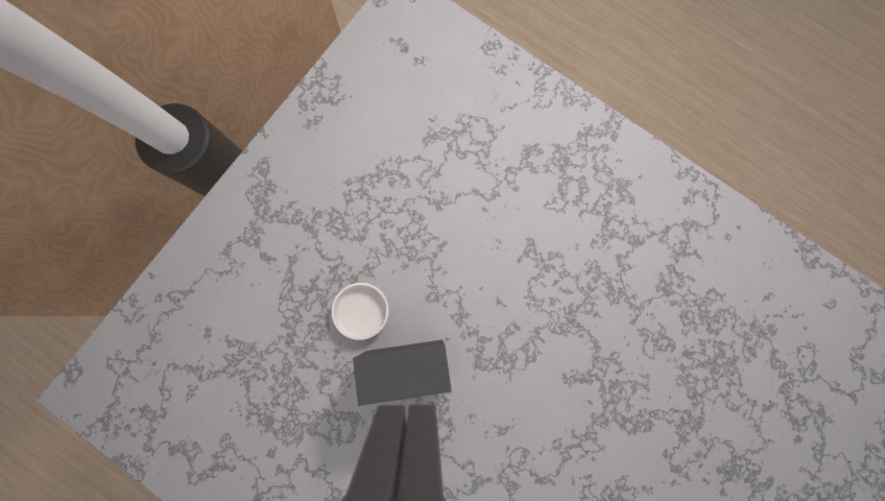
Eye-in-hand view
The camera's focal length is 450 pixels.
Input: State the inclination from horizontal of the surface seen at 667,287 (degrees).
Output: 0 deg
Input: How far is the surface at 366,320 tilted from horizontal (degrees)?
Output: 0 deg
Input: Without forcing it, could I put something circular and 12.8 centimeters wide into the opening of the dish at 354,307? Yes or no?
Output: no
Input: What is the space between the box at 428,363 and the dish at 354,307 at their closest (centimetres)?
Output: 1.4 centimeters
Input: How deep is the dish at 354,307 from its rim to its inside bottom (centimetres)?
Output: 1.4 centimeters
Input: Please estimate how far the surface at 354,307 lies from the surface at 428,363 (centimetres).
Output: 14.2 centimeters
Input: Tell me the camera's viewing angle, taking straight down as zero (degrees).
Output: 8 deg
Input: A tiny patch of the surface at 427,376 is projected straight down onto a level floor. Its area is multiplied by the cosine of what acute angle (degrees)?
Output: 0 deg
